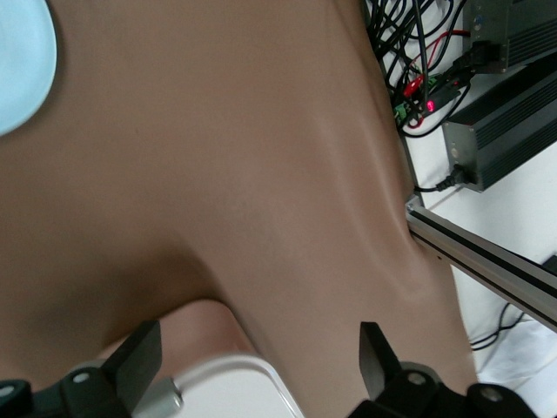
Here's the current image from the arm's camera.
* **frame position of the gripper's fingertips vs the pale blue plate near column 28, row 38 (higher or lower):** lower
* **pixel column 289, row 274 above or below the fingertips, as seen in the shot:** above
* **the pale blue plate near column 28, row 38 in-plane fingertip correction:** left 20.9 cm / up 20.1 cm
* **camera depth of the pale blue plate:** 29.1 cm
